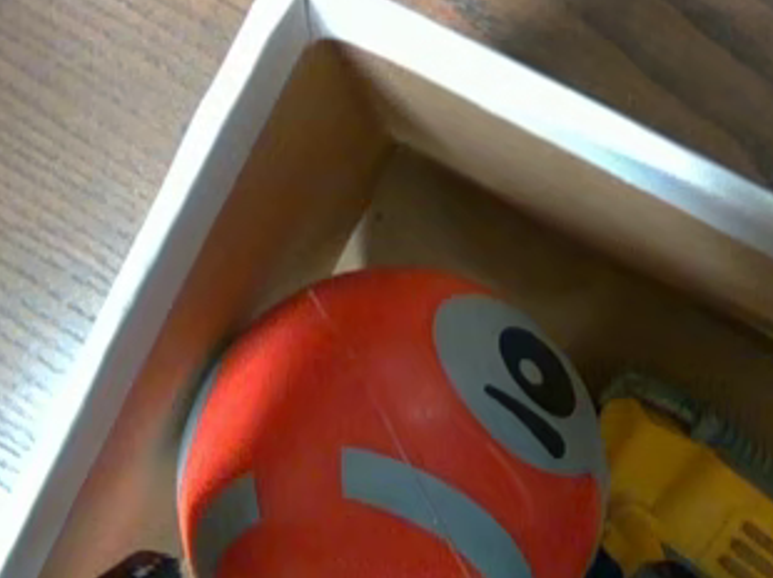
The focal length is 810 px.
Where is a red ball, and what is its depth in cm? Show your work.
Location: (392, 462)
Edge pixels: (180, 484), (602, 484)
Span in the image = 602 - 180 = 422 px
Physical span ≈ 5.4 cm
Distance = focal length * physical span / span in the image = 810 * 5.4 / 422 = 10.4 cm
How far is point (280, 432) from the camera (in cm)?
9.7
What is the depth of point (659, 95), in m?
0.166
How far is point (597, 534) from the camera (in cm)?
10.6
